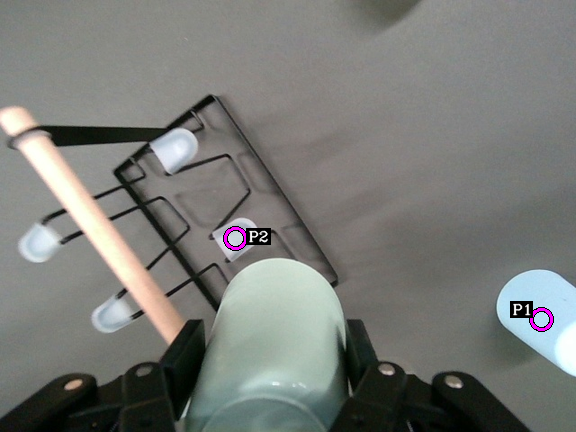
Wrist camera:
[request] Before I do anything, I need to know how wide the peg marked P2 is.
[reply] 2.5 cm, roughly.
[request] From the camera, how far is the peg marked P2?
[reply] Close to 20.8 cm.
